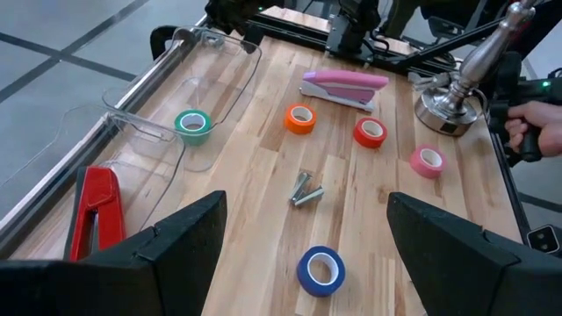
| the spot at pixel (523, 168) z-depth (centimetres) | 186.6 |
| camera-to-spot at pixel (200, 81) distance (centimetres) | 60.7 |
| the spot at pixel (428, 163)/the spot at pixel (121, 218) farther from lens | spot at pixel (428, 163) |
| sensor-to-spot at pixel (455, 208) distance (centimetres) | 50.5 |
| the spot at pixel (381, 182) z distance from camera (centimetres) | 51.6 |
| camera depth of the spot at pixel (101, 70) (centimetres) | 183.4 |
